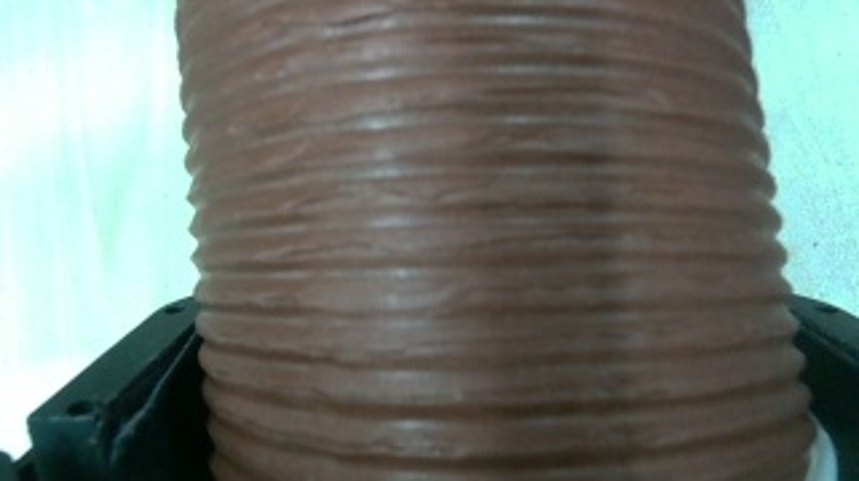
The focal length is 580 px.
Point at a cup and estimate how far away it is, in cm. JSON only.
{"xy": [491, 220], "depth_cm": 5.2}
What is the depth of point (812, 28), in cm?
14.6
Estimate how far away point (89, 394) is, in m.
0.062
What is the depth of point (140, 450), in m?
0.063
